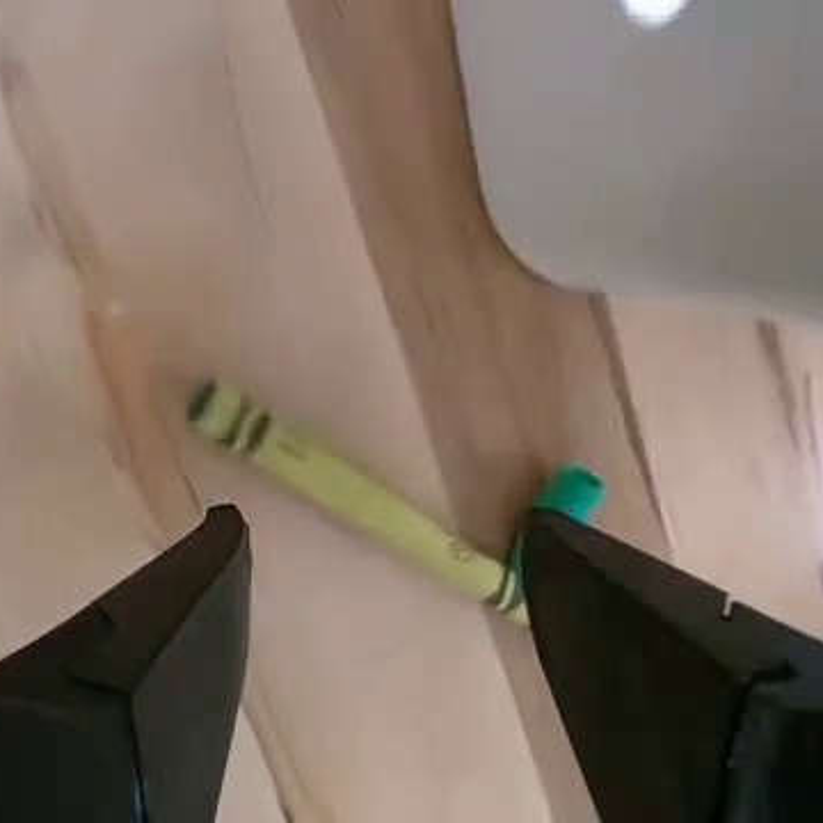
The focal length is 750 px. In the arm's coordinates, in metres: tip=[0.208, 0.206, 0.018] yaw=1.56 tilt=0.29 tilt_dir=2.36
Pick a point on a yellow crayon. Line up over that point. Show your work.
Yellow crayon: at (234, 421)
Going straight down, the gripper lands at: (348, 481)
Offset right in the image: about -0.021 m
Offset up in the image: about 0.012 m
Image right, in the arm's axes = (cos(yaw), sin(yaw)) = (cos(1.56), sin(1.56)) = (0.011, 1.000)
Image up, in the arm's axes = (-sin(yaw), cos(yaw)) = (-1.000, 0.011)
Move = offset right * image right + offset up * image up = -0.021 * (0.011, 1.000) + 0.012 * (-1.000, 0.011) = (-0.012, -0.021) m
Goal = tip + move = (0.208, 0.206) + (-0.012, -0.021) = (0.196, 0.185) m
Length of the move = sqrt((-0.012)^2 + (-0.021)^2) = 0.024 m
Lined up to begin with (within 0.02 m)? 0.024 >= 0.02, so no
